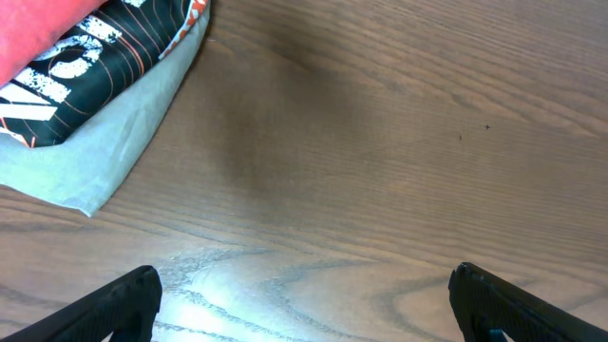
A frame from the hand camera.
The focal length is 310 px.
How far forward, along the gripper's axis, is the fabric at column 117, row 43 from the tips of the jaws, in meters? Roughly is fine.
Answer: 0.18 meters
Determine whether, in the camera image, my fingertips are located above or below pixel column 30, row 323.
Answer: above
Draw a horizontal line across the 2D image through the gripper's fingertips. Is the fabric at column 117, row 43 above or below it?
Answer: above
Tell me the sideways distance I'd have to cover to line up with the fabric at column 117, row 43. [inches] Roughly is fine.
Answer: left by 6 inches
